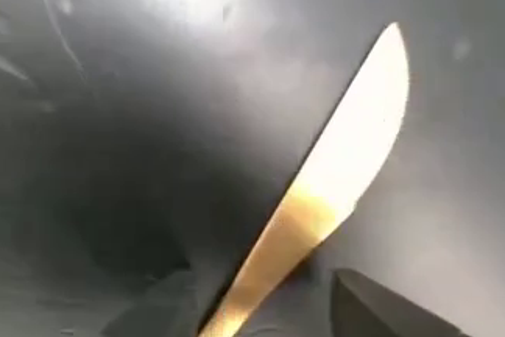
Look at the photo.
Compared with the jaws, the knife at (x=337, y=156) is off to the right.
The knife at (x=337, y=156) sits 12 cm from the camera.
